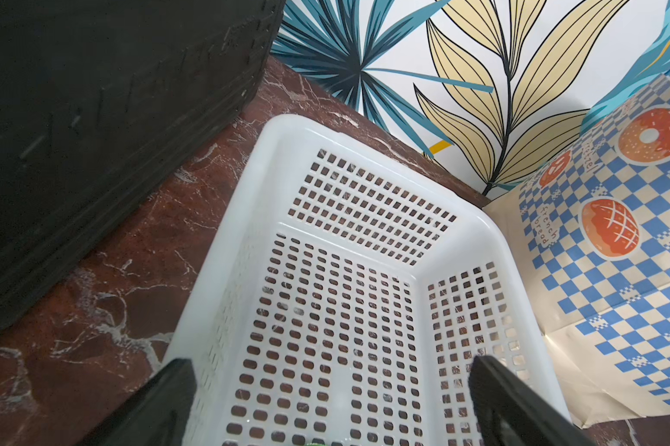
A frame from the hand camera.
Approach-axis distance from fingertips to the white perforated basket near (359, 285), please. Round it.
Something like 18 centimeters.
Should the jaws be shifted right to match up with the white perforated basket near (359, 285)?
Yes.
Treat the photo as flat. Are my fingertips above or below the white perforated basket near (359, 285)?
In the photo, the fingertips are below the white perforated basket near (359, 285).
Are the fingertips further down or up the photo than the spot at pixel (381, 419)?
In the photo, the fingertips appear further up.
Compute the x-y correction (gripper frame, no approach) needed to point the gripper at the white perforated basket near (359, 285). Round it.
The gripper should go 3 centimeters right and 12 centimeters down.
